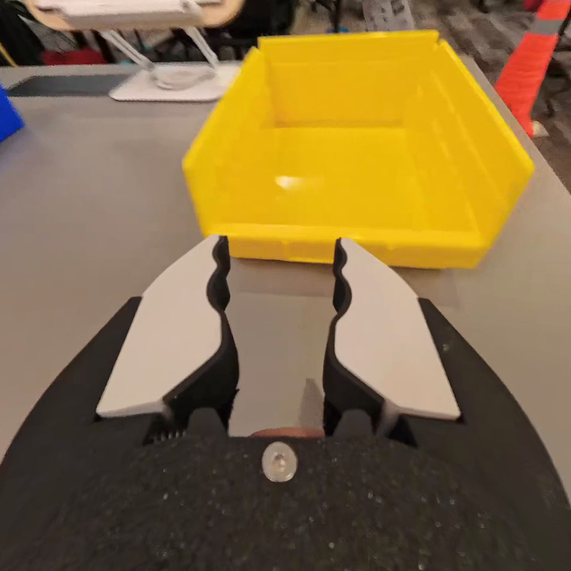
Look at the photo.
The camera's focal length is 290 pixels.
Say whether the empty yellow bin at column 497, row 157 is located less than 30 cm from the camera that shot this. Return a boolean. True
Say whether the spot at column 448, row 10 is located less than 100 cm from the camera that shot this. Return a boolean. False
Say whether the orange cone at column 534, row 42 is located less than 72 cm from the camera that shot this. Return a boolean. False
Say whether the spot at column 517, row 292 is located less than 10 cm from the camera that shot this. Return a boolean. False
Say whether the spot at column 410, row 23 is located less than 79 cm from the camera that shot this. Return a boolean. False
